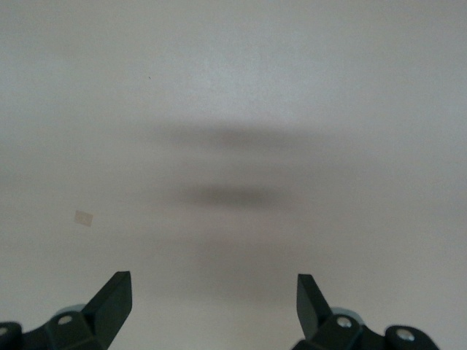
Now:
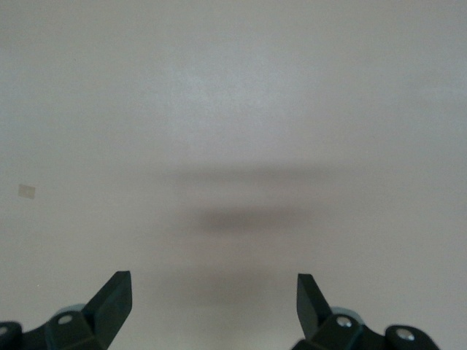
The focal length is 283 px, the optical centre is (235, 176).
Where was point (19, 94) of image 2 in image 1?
[83, 112]
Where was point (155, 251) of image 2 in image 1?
[218, 291]
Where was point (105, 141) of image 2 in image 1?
[176, 172]
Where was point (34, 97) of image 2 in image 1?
[100, 117]
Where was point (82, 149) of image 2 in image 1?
[149, 178]
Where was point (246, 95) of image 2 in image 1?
[343, 135]
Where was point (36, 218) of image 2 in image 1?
[92, 247]
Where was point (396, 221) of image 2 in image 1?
out of view
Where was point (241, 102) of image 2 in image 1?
[336, 142]
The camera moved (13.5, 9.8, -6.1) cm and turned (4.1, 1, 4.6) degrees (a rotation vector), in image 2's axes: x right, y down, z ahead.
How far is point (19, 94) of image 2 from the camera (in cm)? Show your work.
Match in image 1: (83, 112)
Lens distortion: small
Corrected for the turn = (83, 112) rotated by (-4.1, -1, -4.6) degrees = (75, 145)
Disparity in x = 75 − 19 = 56 px
Pixels from centre = 75 − 235 = -160 px
Depth = (focal length × move right − pixels from centre × move ahead) / disparity = (283 × 13.5 − (-160) × (-6.1)) / 56 = (3820.5 − 976) / 56 = 2844.5 / 56 = 50.8 cm
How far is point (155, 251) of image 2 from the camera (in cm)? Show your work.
Match in image 1: (218, 291)
Lens distortion: small
Corrected for the turn = (218, 291) rotated by (-4.1, -1, -4.6) degrees = (223, 317)
Disparity in x = 223 − 155 = 68 px
Pixels from centre = 223 − 235 = -12 px
Depth = (focal length × move right − pixels from centre × move ahead) / disparity = (283 × 13.5 − (-12) × (-6.1)) / 68 = (3820.5 − 73.2) / 68 = 3747.3 / 68 = 55.1 cm
